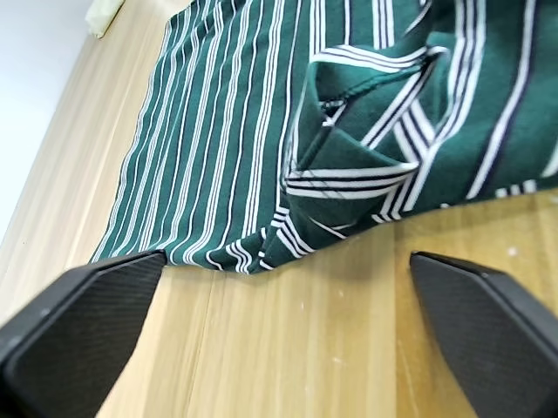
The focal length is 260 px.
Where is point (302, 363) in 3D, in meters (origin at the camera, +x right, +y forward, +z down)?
(0.008, 0.108, 0.056)

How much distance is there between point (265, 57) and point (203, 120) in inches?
2.62

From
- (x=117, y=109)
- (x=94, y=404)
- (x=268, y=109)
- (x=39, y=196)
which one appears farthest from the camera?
(x=39, y=196)

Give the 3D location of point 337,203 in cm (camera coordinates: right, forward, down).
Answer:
(2.0, 9.3, -0.8)

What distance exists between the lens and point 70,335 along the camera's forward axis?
5.4 cm

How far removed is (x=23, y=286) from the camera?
0.373 metres

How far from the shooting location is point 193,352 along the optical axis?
14.5cm

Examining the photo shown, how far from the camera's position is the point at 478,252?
3.39 inches

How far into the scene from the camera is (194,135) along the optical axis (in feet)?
0.694

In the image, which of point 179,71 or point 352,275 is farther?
point 179,71

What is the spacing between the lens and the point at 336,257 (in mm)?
114

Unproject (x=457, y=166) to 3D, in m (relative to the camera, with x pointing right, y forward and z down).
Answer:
(0.057, 0.086, -0.019)

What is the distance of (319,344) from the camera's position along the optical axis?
0.350ft

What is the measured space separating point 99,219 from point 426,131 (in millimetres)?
306

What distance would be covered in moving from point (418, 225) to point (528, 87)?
5.3cm

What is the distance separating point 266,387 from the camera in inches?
4.50

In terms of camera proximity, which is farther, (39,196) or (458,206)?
(39,196)

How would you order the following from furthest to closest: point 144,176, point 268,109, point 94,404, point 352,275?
point 144,176 > point 268,109 > point 352,275 > point 94,404

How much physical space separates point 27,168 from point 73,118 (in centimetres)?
25.1

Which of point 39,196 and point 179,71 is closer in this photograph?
point 179,71

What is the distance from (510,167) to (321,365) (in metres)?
0.094

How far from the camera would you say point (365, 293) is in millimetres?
103

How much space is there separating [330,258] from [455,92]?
0.247 feet
